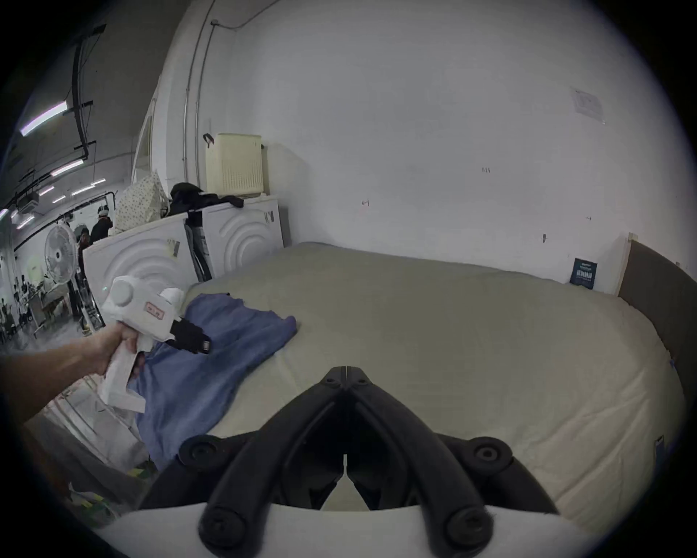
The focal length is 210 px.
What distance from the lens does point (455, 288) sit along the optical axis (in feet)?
2.130

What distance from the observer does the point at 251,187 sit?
1.275m

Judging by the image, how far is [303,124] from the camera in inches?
43.98

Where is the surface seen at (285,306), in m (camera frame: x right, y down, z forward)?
(-0.187, 0.079, 0.595)

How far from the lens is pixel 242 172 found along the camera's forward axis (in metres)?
1.185

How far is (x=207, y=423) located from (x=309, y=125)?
1.526 m

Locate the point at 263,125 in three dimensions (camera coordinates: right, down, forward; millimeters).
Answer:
(-693, -1253, 1278)

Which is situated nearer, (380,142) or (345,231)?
(380,142)

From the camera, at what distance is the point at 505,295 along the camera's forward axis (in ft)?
1.892

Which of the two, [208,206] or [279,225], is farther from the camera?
[279,225]

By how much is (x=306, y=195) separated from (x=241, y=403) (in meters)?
1.299

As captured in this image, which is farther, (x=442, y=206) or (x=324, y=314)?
(x=442, y=206)

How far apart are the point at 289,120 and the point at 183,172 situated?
103.8 cm

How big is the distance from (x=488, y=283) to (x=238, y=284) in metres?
0.989

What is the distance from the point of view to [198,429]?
0.225m

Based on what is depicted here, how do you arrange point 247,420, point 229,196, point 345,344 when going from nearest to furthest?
point 247,420
point 345,344
point 229,196

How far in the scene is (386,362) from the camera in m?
0.380

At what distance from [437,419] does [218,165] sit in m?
1.573

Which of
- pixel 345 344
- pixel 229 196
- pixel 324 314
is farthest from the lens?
pixel 229 196

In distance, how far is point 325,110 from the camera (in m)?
1.008

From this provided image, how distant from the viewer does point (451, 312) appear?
0.518 m

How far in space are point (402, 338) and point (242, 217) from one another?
108.8 centimetres

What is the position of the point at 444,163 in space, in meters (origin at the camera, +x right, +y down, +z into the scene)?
(0.463, -0.563, 0.830)
